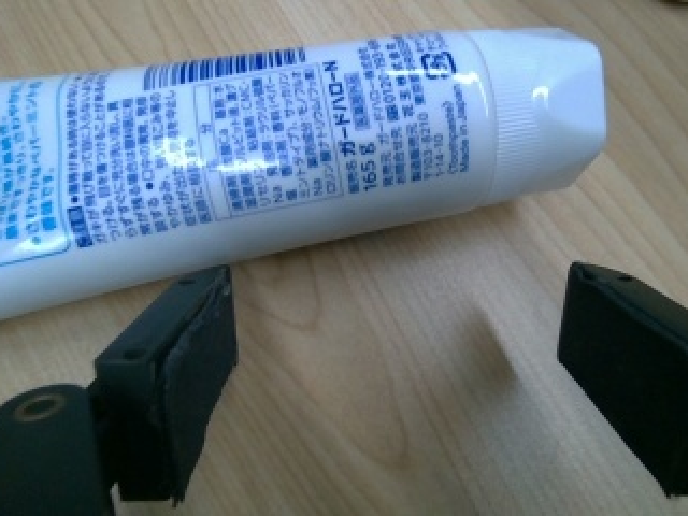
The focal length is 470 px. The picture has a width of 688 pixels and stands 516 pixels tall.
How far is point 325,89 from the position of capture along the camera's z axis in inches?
3.49

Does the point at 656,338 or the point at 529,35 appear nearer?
the point at 656,338

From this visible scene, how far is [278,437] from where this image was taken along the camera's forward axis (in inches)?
4.09

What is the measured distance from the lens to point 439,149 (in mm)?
89

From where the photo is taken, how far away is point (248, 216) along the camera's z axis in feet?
0.298

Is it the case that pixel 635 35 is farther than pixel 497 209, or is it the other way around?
pixel 635 35

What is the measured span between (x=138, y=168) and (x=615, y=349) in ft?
0.295

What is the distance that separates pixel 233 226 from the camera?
9.2 centimetres

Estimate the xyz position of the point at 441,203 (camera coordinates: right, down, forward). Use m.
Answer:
(0.021, -0.012, 0.098)

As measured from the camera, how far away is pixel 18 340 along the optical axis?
10.3cm

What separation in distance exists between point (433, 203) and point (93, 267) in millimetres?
68

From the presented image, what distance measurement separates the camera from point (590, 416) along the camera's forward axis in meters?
0.114

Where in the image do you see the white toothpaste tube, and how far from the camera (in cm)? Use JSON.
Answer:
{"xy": [228, 151], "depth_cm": 8.8}

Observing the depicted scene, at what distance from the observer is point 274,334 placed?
0.360ft

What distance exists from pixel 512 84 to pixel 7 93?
0.333 ft

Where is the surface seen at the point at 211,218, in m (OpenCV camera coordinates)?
(-0.025, -0.008, 0.090)

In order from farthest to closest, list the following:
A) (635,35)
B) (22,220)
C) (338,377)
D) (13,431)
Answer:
(635,35) → (338,377) → (22,220) → (13,431)

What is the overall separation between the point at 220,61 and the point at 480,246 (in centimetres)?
7.6
